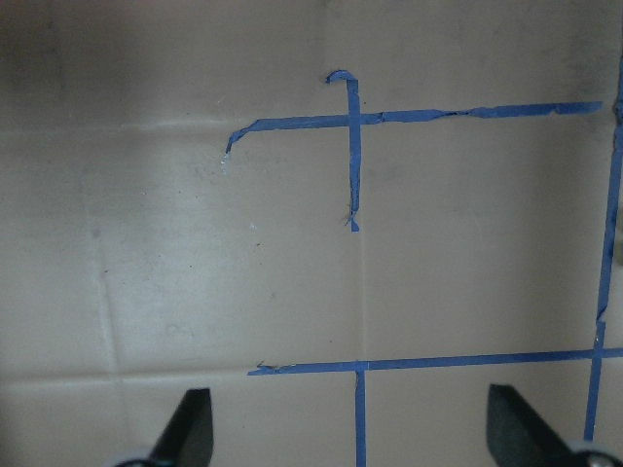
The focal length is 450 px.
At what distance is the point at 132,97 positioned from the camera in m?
0.394

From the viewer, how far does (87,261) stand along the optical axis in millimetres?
427

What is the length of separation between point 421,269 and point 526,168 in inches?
5.23

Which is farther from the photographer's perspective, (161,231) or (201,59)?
(161,231)

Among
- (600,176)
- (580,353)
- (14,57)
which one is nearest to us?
(14,57)

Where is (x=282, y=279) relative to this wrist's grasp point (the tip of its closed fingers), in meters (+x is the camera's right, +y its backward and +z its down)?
(-0.044, -0.274, -0.013)

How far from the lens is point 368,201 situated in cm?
41.8

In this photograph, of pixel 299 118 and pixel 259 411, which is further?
pixel 259 411

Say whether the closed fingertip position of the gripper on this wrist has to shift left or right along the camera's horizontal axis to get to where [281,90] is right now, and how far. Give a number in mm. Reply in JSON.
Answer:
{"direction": "left", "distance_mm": 42}

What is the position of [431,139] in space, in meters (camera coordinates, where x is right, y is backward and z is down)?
(0.103, -0.406, -0.082)

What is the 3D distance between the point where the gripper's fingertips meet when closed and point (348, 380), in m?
0.314

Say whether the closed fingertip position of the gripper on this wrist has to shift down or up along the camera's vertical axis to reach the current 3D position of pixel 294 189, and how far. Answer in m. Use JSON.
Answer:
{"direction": "up", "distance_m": 0.098}

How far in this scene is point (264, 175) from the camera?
411mm

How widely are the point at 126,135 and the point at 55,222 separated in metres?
0.107

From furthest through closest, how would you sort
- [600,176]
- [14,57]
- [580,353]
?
[580,353], [600,176], [14,57]

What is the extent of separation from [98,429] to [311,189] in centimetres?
33.6

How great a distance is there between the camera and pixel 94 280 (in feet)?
1.416

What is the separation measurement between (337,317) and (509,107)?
251 mm

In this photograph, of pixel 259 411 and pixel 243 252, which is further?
pixel 259 411

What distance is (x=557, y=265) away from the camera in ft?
1.423

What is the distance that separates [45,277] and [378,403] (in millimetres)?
352

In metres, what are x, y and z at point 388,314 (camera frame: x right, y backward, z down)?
(0.070, -0.443, 0.083)

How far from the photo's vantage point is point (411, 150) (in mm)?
408

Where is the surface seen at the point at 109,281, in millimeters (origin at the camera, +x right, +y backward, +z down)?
(-200, -432, 49)

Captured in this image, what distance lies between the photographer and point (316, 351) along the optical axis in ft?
1.481

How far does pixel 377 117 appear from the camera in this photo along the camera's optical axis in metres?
0.401

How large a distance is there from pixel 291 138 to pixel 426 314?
215 mm
